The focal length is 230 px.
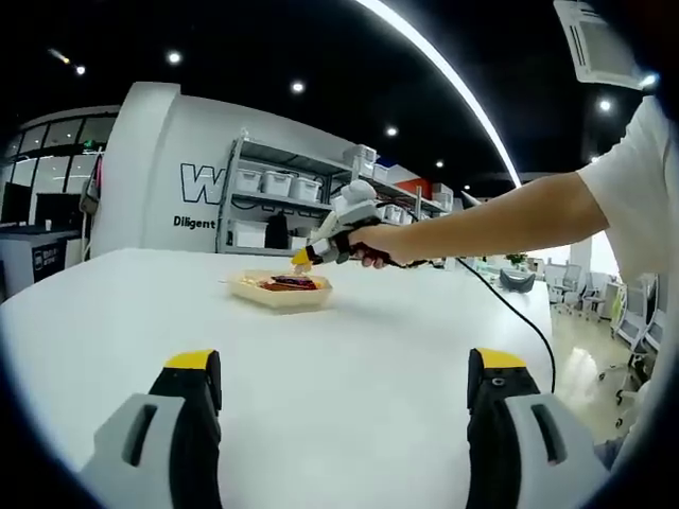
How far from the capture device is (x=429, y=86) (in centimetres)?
213.2

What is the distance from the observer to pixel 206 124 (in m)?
2.042

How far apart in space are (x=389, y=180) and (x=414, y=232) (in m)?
3.949

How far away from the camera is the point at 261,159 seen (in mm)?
2473

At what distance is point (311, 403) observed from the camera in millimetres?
143

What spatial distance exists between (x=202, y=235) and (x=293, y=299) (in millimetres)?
2496

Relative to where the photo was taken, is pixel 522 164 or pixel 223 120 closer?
pixel 223 120

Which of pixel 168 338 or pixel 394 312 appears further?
pixel 394 312

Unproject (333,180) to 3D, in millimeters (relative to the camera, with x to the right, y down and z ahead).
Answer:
(-162, -1096, 3234)

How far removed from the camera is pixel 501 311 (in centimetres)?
44.0

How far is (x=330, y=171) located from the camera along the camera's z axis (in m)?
2.887

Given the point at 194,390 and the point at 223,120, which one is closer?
the point at 194,390

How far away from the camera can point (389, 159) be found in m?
3.890

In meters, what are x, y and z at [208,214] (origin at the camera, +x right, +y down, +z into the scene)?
(-1.603, -0.463, 2.268)

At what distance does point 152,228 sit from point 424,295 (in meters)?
2.701

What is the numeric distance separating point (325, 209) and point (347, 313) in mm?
2367

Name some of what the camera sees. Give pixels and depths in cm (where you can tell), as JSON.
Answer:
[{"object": "black cable", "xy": [520, 318]}, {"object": "table", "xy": [350, 339], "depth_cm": 27.5}, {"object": "tray", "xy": [278, 297], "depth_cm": 33.5}]

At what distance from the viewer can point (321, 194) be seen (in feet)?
10.412
